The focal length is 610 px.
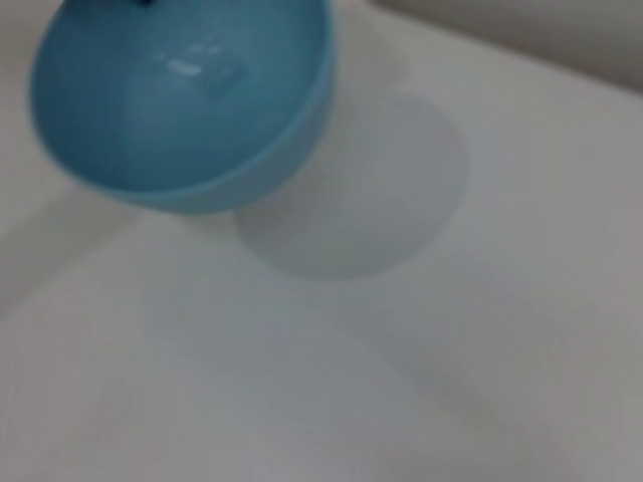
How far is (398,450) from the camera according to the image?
1.004 feet

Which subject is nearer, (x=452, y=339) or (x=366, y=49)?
(x=452, y=339)

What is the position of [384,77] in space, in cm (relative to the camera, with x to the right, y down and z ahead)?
(4.2, -12.4, 45.7)

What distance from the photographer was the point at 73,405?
14.15 inches

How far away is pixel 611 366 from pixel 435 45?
0.889 ft

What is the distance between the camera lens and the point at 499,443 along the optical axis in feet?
0.98

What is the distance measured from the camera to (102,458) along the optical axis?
13.29 inches

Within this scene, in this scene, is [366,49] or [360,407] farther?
[366,49]

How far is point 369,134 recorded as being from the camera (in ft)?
1.41

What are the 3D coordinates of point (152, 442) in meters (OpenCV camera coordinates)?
(-0.096, 0.110, 0.336)

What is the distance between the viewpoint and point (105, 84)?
1.229ft

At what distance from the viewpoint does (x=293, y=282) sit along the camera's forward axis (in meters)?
0.37

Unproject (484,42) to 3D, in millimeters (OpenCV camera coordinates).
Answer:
(116, -149, 456)

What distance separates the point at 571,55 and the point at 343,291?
0.26 metres

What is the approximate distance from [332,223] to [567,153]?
6.06 inches

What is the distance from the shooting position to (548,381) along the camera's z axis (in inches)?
12.18

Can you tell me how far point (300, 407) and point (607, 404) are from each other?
0.503ft

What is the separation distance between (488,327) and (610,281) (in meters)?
0.07

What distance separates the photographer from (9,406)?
369 millimetres

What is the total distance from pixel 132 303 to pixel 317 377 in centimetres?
13.6
